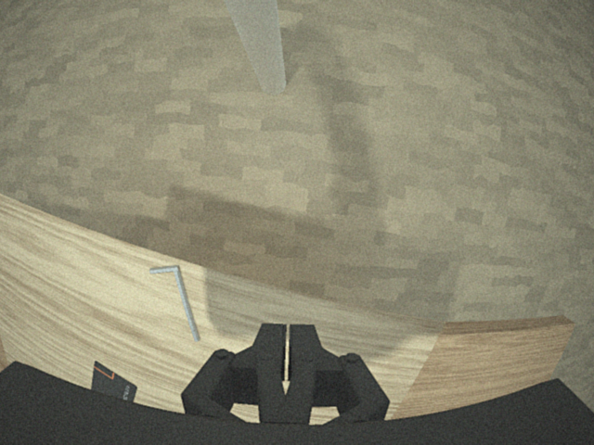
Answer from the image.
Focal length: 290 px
### Tell me the distance between the camera and the surface at column 199, row 211.
A. 52.8 cm
B. 104.5 cm
B. 104.5 cm

### The surface at column 378, row 137 is it farther from camera than the card at column 111, row 383?
A. No
B. Yes
B. Yes

### Are the camera and the hex key at column 182, row 294 less than 40 cm apart?
A. No
B. Yes
B. Yes

### Please tell me the depth of the surface at column 243, row 285 as seen from the camera.
A. 14.9 cm
B. 20.9 cm
C. 7.5 cm
D. 10.5 cm
B. 20.9 cm

